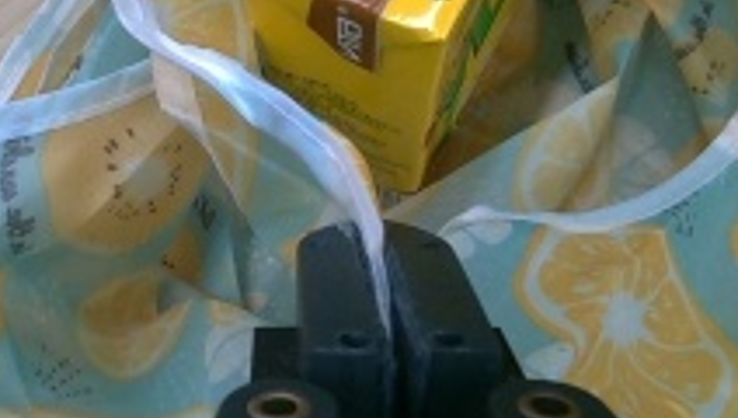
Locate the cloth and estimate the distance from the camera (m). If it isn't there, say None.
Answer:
column 631, row 280, 0.195 m
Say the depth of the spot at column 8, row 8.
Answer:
approx. 0.247 m
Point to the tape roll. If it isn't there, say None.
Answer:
None
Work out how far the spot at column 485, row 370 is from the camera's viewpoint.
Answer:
approx. 0.078 m
